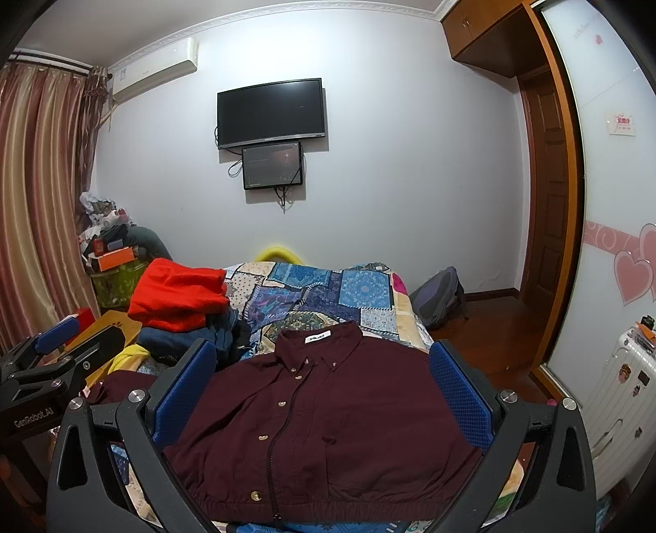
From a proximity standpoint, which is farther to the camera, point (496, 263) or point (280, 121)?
point (496, 263)

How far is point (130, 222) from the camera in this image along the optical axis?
1538 mm

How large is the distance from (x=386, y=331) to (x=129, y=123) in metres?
2.358

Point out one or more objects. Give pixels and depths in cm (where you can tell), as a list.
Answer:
- white suitcase [624, 390]
- backpack [438, 299]: 153.3 cm

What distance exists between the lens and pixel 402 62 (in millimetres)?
1298

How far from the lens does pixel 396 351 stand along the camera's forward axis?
500 millimetres

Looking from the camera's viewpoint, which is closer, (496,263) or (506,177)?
(506,177)

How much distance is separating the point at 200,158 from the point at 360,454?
187.1 cm

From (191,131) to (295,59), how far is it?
2.967 feet

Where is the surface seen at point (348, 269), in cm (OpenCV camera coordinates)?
(11.8, -1.2, 104.7)

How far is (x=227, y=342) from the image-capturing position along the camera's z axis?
0.582 m

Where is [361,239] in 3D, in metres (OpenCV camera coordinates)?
(0.286, -0.235, 1.737)

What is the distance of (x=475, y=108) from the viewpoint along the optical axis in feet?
4.573

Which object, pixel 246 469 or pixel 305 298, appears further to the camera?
pixel 305 298

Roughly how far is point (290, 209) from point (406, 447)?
5.216ft

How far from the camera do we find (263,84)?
1310mm

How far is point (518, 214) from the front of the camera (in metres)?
1.659

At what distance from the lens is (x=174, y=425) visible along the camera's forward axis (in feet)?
0.217
